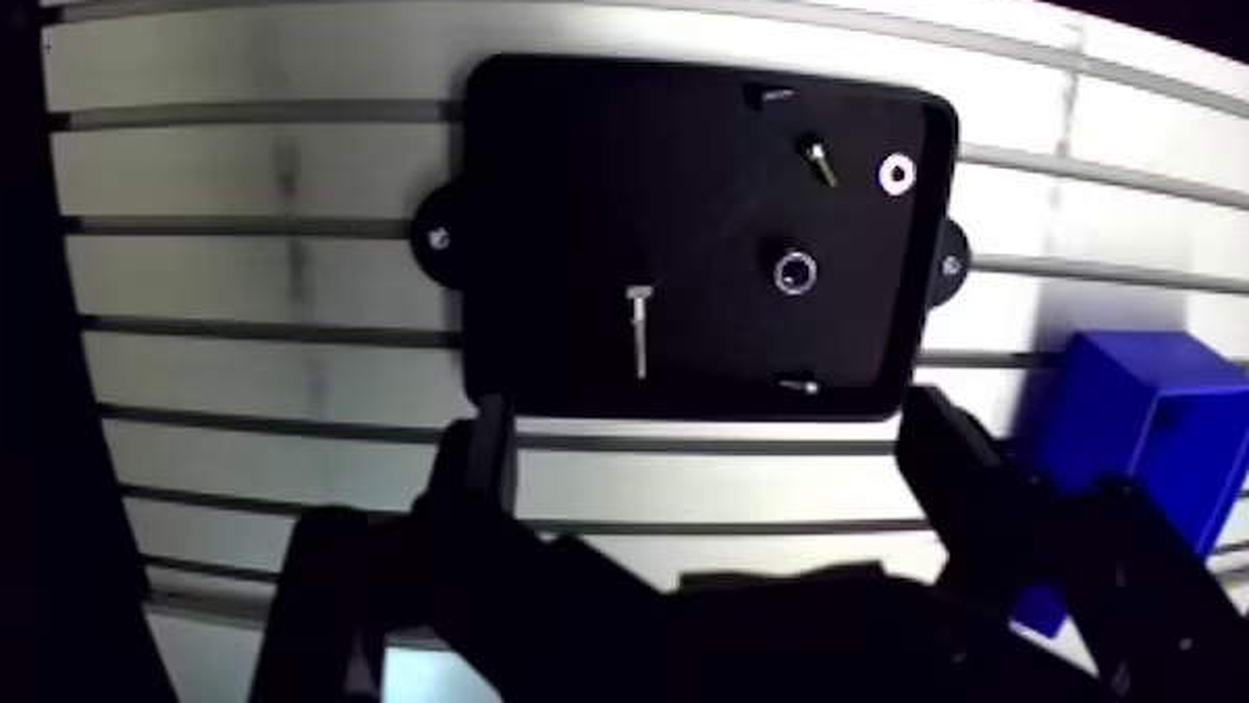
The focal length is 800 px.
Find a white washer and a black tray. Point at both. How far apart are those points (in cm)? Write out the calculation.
White washer: pixel (894, 173), depth ≈ 31.5 cm
Black tray: pixel (589, 171), depth ≈ 31.4 cm
Offset across the image ≈ 13.0 cm
Depth offset = 31.5 − 31.4 = 0.1 cm
Distance = √(offset across the image² + depth offset²) = √(13.0² + 0.1²) = 13.0 cm
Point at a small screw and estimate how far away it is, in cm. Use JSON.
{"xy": [815, 157], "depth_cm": 30.5}
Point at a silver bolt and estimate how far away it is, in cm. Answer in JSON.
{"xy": [641, 331], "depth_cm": 33.0}
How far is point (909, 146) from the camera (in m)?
0.311
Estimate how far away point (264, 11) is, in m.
0.288
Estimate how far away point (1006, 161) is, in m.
0.321
